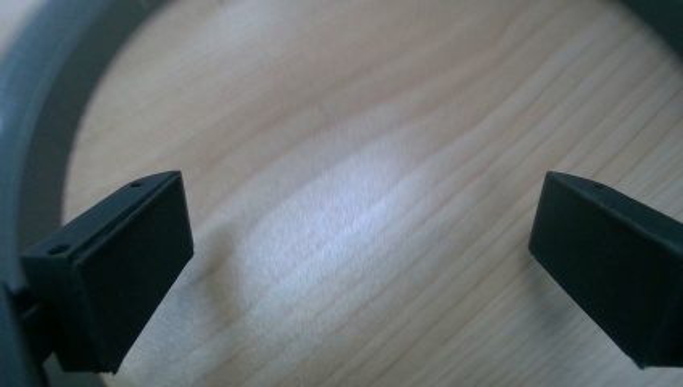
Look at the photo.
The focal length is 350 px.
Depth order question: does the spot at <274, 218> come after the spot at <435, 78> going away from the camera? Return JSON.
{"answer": false}

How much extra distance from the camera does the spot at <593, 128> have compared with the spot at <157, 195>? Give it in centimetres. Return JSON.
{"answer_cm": 5.0}

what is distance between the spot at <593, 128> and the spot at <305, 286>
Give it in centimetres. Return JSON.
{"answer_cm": 11.3}

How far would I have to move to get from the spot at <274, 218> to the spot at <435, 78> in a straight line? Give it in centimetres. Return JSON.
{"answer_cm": 7.9}

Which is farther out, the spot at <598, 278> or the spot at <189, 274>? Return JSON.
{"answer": "spot at <189, 274>"}

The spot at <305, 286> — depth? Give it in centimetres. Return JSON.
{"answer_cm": 10.1}

